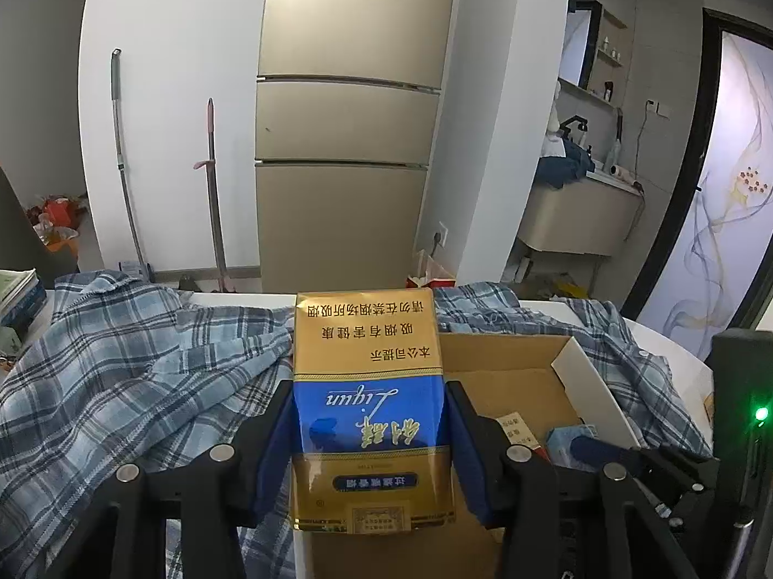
With respect to the camera, is the fridge at (338,61) moved farther or closer when it's brought to the shallow cardboard box at (542,377)? -> closer
would the gold-and-blue pack at (371,432) travel farther from the camera or closer to it on its way to the shallow cardboard box at (542,377)? -> farther
Is a finger opening of 60 mm too small for the gold-and-blue pack at (371,432)? -> no
Is the fridge at (338,61) located up or down from the shallow cardboard box at (542,377), as seen in the picture? -> up
With the shallow cardboard box at (542,377) as the goal, is the required motion of the fridge at (338,61) to the left or to the right in the image? -> right
The gold-and-blue pack at (371,432) doesn't move. Which way, right or left, does the shallow cardboard box at (542,377) need to travel in the image to reach it? -> left
